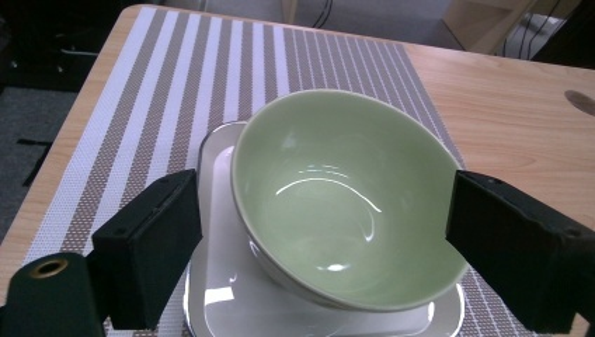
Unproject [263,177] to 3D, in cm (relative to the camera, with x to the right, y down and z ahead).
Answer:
(-2.0, 0.5, 17.7)

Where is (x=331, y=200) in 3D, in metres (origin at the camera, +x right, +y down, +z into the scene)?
(0.023, 0.021, 0.202)

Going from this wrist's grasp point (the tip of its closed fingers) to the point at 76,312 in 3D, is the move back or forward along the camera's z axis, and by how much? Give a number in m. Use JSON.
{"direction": "back", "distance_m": 0.066}

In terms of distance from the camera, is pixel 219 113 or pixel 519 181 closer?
pixel 219 113

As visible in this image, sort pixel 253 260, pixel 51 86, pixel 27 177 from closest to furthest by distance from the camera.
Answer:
1. pixel 253 260
2. pixel 27 177
3. pixel 51 86

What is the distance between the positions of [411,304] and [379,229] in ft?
0.267

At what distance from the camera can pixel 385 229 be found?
19.0 centimetres

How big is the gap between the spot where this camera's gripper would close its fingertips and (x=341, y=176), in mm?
94

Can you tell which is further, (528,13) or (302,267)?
(528,13)

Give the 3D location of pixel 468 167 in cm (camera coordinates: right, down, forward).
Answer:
(14.9, -0.1, 26.5)

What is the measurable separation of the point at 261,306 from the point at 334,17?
75.48 inches

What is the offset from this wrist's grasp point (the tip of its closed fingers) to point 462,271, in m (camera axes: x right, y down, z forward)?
(0.057, 0.034, 0.009)

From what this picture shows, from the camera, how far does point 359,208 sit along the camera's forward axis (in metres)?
0.201

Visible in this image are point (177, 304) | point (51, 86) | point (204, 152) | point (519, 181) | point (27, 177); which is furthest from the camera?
point (51, 86)

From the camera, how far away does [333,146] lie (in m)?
0.195

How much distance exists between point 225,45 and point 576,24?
4.894ft

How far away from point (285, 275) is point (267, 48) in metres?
0.259

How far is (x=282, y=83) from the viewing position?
0.283 metres

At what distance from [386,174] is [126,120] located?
0.188 meters

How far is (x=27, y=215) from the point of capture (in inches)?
6.66

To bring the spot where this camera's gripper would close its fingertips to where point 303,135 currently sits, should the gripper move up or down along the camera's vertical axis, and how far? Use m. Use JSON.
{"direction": "up", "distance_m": 0.028}

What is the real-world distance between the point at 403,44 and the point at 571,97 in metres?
0.226

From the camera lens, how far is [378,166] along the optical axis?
0.637 ft

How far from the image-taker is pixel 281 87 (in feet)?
0.916

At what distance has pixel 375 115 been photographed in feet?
0.598

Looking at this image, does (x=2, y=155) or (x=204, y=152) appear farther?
(x=2, y=155)

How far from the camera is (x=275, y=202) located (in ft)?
0.627
